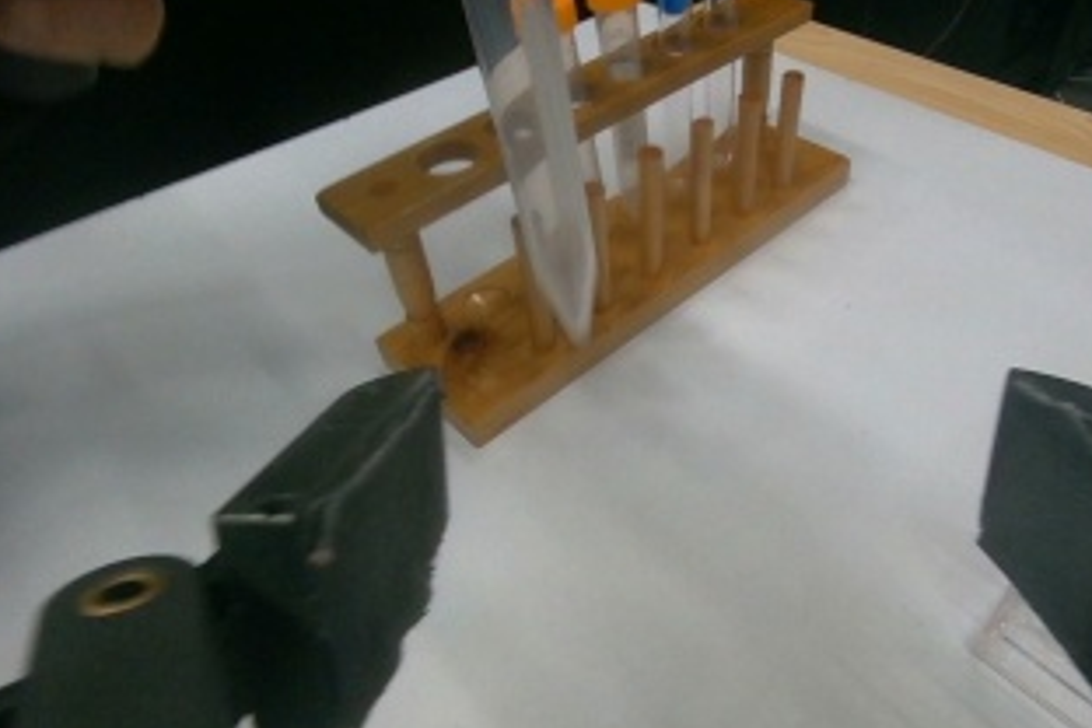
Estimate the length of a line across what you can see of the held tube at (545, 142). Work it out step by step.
Actual span ≈ 1.5 cm
Edges: (503, 153), (574, 135)
Span in the image = √((574 - 503)² + (153 - 135)²) = 73 px
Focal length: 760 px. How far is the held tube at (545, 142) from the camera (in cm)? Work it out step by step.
Distance from the camera = focal length · actual span / span in the image = 760 · 1.5 / 73 = 15.6 cm
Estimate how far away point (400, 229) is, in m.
0.248
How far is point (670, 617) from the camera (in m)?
0.235
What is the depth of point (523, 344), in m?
0.301
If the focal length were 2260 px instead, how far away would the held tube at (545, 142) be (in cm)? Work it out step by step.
Distance from the camera = focal length · actual span / span in the image = 2260 · 1.5 / 73 = 46.4 cm
